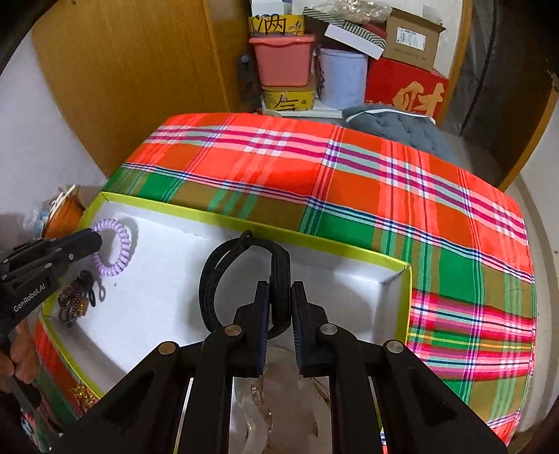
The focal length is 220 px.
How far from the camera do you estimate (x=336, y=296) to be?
135 mm

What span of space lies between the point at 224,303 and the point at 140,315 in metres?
0.071

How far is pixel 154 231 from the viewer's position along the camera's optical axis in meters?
0.168

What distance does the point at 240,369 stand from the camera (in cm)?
6.4

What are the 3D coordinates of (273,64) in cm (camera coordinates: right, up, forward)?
(-1.6, 59.0, 57.3)

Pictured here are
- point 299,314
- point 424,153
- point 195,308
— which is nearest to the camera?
point 299,314

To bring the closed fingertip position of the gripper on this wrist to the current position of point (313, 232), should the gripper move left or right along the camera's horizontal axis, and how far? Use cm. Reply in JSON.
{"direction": "right", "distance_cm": 2.5}

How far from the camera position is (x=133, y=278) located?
148mm

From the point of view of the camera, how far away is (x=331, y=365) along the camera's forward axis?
2.51 inches

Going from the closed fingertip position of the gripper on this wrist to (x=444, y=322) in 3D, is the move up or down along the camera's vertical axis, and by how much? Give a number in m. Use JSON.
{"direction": "down", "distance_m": 0.030}

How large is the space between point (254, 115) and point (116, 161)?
0.897 meters

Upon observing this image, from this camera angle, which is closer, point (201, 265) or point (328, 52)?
point (201, 265)

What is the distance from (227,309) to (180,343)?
4.4cm

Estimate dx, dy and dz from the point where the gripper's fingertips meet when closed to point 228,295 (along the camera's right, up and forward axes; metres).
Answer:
(-0.035, -0.005, 0.011)

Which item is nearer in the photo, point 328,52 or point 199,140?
point 199,140

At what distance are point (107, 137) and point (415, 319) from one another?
105.2cm

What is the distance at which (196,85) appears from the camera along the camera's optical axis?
1.511 ft

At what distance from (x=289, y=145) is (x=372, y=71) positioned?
2.518 feet

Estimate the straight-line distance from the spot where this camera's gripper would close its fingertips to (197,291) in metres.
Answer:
0.060

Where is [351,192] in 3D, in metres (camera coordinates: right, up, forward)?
(0.064, 0.036, 0.178)

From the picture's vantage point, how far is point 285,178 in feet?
0.625

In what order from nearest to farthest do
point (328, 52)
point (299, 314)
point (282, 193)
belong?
point (299, 314) → point (282, 193) → point (328, 52)

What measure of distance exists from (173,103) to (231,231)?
61.2 centimetres

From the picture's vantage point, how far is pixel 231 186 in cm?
19.2

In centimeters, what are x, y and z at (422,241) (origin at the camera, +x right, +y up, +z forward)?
(12.1, -0.6, 15.1)

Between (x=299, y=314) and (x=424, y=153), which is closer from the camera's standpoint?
(x=299, y=314)

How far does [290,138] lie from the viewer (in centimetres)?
21.9
